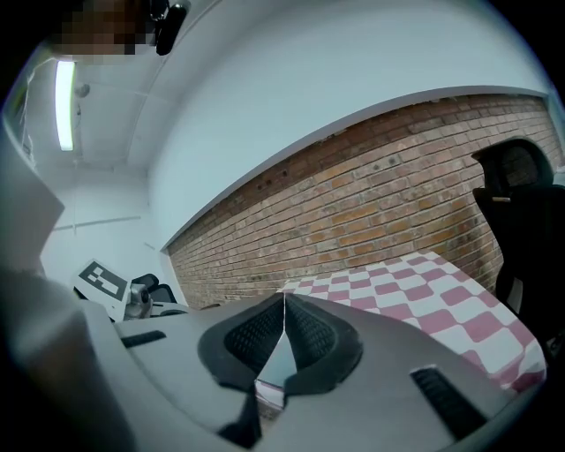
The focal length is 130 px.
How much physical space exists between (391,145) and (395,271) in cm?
57.1

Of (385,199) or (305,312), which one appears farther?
(385,199)

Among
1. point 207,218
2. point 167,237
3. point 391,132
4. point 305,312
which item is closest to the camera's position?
point 305,312

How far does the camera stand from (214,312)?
0.07m

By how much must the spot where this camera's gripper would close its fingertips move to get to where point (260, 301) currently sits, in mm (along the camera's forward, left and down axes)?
(-17, 10, 2)

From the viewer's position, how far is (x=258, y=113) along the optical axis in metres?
0.61

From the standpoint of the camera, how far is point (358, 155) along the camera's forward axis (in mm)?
551

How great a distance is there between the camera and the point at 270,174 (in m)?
0.78

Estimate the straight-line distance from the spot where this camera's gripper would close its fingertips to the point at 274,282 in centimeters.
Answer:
83.8

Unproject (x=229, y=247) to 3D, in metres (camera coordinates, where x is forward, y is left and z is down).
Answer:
(1.045, 0.454, 0.175)

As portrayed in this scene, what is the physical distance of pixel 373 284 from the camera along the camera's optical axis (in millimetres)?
433

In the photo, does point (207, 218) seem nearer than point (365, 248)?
No

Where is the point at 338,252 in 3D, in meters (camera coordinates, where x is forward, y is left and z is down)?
(0.659, -0.282, 0.138)

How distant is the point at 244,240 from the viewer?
0.95 m

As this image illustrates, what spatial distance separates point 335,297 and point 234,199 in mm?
887

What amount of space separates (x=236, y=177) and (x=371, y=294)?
2.827 feet

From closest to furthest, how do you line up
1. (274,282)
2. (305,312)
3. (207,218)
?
(305,312)
(274,282)
(207,218)

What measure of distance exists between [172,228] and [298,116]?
66.28 inches

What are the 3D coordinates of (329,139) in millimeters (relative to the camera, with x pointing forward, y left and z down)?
(597, -235, -451)

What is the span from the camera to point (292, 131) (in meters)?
0.55

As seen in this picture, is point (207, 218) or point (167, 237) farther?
point (167, 237)

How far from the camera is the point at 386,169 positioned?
0.50 meters

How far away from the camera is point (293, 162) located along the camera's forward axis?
707mm

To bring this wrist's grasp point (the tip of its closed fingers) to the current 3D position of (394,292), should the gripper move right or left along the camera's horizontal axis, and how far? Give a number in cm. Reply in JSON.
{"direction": "right", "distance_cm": 36.7}

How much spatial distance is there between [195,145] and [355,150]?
1.21 metres

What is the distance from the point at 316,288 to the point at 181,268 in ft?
6.71

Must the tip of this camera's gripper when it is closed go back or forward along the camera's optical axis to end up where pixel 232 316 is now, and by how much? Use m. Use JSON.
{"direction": "back", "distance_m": 0.041}
